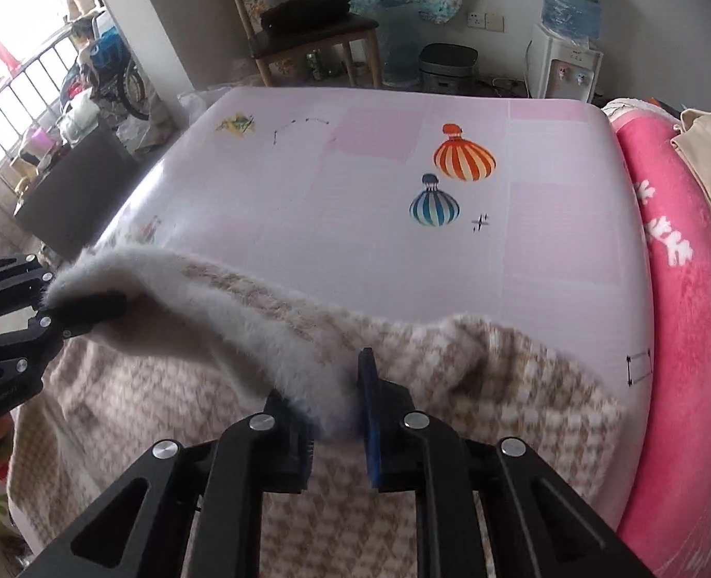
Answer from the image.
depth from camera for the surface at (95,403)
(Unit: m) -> 0.176 m
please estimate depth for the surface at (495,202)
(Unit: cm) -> 24.1 cm
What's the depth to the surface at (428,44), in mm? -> 1091 mm
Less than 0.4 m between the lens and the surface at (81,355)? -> yes
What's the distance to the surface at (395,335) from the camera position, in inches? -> 6.4 in
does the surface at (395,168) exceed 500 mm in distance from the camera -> no
